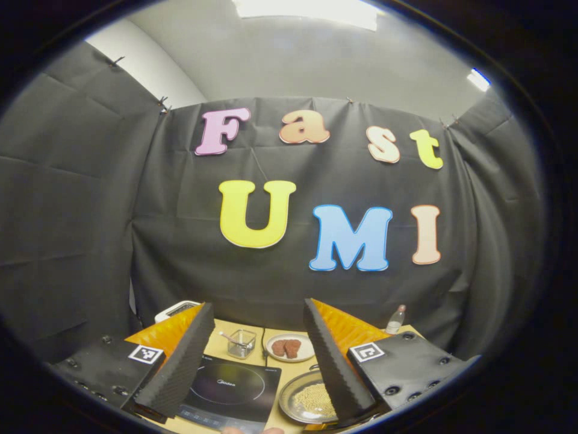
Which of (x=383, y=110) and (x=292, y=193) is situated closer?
(x=292, y=193)

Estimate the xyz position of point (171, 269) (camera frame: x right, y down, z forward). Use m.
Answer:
(-0.575, 0.303, 0.793)

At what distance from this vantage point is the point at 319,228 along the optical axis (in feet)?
2.665

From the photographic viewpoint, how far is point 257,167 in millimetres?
889

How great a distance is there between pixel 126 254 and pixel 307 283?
0.928 m

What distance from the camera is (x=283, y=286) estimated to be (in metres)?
0.778

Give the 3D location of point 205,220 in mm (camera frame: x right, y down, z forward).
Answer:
(-385, 17, 826)

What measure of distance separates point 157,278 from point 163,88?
2236 mm

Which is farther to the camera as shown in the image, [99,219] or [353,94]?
[353,94]

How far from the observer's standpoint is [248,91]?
7.172 ft

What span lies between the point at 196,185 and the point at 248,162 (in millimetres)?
295

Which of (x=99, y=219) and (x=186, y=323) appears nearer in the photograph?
(x=186, y=323)

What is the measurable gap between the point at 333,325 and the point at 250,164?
2.925ft

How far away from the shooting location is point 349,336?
91 millimetres

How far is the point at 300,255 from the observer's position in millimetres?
794

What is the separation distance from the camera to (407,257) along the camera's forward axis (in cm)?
77.9

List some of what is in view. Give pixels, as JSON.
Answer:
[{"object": "pot", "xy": [309, 401]}, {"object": "cooktop", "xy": [230, 389]}]

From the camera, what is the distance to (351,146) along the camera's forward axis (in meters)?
0.905
